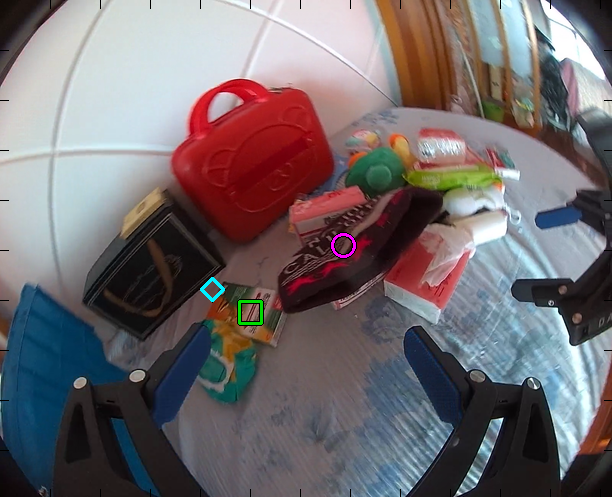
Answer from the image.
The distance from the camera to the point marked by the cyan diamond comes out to 440 mm.
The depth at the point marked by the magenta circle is 262 mm.
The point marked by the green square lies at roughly 357 mm from the camera.
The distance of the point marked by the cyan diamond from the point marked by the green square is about 133 mm.
